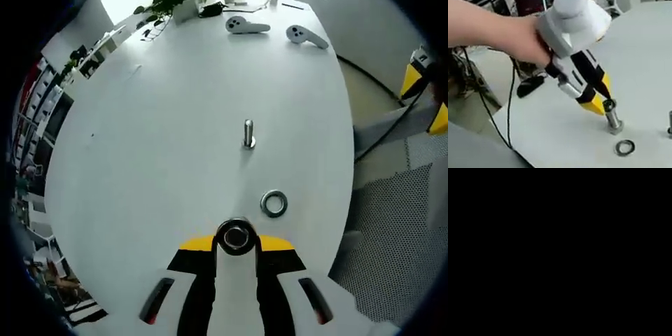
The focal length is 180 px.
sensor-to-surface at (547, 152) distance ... 0.376 m
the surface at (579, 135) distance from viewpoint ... 0.378 m
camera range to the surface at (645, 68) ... 0.467 m
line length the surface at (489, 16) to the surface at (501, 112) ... 0.449 m
